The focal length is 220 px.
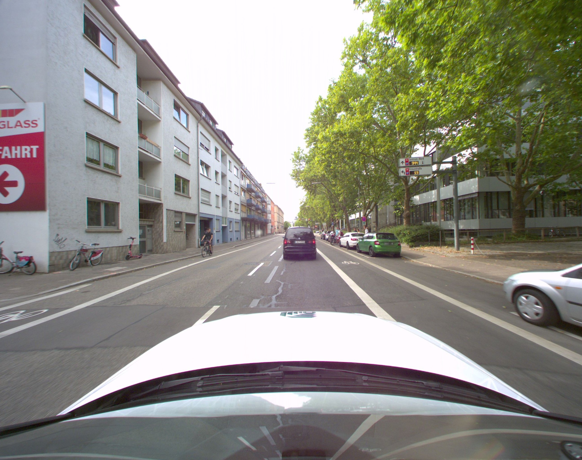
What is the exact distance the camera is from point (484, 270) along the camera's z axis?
26.7 ft

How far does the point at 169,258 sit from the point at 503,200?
3543 cm

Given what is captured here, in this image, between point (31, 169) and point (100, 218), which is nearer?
point (31, 169)

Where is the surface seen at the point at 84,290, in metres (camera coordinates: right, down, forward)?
(-5.91, 1.72, 6.11)

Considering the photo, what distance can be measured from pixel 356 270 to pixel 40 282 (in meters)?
10.4

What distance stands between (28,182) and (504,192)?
142 feet

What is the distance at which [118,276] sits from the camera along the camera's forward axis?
8.03 m

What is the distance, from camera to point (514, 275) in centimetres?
399

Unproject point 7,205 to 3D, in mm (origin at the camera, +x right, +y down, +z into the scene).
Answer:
(-10767, -859, 8158)

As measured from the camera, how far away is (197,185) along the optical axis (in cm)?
2043

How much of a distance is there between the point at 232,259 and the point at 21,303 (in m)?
7.52

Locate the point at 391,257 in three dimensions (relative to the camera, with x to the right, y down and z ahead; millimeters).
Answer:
(5524, 1643, 12489)

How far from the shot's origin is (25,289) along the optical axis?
20.3ft

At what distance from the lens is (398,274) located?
7536 mm

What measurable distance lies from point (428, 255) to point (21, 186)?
18.5 m

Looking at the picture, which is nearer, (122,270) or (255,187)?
(122,270)

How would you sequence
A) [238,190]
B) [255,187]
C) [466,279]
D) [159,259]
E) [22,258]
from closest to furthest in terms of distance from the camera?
[466,279], [22,258], [159,259], [238,190], [255,187]

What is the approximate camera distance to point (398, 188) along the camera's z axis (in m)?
21.4

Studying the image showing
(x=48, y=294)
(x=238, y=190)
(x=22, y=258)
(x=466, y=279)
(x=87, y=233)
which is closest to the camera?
(x=48, y=294)

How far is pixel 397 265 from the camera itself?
31.3ft

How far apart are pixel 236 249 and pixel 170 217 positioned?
20.9 ft

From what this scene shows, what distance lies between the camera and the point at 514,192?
18.4 m

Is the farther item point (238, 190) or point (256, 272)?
point (238, 190)
